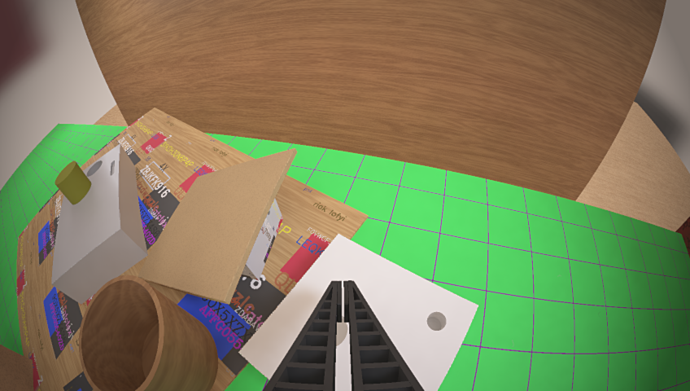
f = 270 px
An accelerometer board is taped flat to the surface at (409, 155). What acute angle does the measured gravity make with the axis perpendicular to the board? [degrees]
roughly 90°
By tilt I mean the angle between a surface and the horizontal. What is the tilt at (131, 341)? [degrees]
roughly 87°
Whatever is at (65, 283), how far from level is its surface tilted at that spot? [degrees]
roughly 90°
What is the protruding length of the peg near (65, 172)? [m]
roughly 0.037 metres
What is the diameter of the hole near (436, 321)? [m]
roughly 0.013 metres
